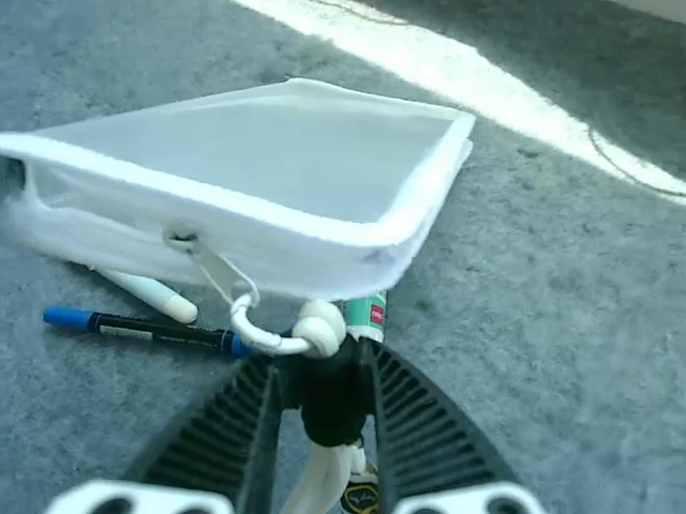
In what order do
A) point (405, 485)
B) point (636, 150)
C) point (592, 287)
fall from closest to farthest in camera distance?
point (405, 485), point (592, 287), point (636, 150)

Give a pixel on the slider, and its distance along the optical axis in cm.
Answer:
(184, 239), 12.6 cm

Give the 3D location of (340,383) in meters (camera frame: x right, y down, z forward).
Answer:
(-0.004, 0.032, 0.121)

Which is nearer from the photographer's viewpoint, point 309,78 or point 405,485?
point 405,485

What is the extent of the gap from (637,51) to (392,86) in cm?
18.0

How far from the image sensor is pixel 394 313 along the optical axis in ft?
0.823

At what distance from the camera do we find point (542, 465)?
0.690 feet

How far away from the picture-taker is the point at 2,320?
25.8 centimetres

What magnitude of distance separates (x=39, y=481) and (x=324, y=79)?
289mm

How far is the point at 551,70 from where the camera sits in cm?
34.4

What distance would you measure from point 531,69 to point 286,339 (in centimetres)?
30.9

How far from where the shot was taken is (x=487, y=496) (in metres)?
0.074

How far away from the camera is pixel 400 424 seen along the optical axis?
0.310 feet

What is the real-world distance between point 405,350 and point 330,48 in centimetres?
24.3

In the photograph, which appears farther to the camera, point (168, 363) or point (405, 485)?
point (168, 363)

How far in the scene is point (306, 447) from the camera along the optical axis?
219mm

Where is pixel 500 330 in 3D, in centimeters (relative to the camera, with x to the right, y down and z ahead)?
(7.3, 3.7, 24.4)

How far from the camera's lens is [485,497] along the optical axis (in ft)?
0.242

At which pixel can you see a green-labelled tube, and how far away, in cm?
[367,313], 23.1 cm
